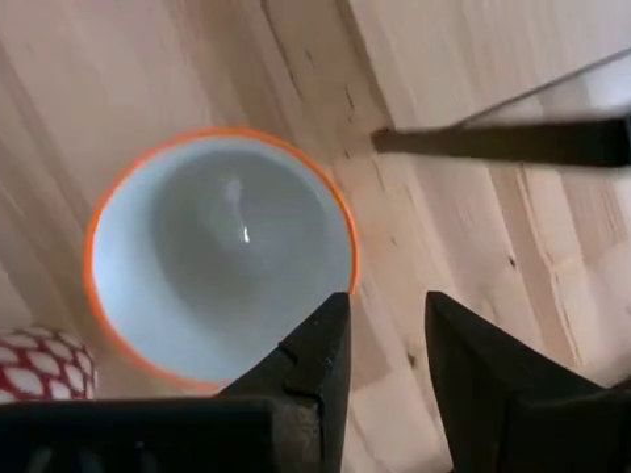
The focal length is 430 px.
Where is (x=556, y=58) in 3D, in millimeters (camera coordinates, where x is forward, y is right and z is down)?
(198, 118, -87)

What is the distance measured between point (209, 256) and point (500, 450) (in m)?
0.201

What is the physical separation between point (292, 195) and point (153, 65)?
0.096m

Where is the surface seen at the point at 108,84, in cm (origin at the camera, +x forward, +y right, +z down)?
(22.3, -10.4, -7.7)

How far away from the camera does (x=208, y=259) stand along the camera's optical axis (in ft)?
0.799

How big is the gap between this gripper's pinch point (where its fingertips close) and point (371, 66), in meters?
0.126

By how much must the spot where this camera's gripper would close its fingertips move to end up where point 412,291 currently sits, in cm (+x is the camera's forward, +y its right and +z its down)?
(15.1, 4.0, 1.5)

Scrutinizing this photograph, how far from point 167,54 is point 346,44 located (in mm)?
93

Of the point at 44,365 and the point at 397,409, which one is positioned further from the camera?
the point at 397,409

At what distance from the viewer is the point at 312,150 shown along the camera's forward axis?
0.239 meters

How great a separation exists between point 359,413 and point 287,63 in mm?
214

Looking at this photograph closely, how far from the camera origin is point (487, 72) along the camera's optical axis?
0.196 m

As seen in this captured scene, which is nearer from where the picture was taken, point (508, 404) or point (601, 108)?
point (508, 404)

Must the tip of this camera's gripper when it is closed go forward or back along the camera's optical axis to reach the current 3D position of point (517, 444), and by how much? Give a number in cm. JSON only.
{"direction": "back", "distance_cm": 5.0}

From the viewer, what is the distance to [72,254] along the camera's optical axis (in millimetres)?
236

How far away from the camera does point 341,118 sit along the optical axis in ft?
0.777

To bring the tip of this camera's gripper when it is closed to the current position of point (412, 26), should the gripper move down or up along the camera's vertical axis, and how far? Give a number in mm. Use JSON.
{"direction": "up", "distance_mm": 114}

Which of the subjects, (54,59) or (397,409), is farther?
(397,409)

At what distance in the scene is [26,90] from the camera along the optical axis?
0.220m

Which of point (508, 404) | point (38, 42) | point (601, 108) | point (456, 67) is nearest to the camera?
point (508, 404)

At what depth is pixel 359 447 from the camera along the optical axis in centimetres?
27.4

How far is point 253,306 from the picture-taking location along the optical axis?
250mm

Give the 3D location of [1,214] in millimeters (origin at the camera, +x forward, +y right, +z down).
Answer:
(229, -159, -11)

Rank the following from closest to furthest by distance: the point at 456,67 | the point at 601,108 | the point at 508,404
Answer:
the point at 508,404
the point at 456,67
the point at 601,108

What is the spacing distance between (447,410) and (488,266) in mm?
194

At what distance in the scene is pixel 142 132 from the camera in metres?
0.229

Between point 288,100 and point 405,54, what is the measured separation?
7.0cm
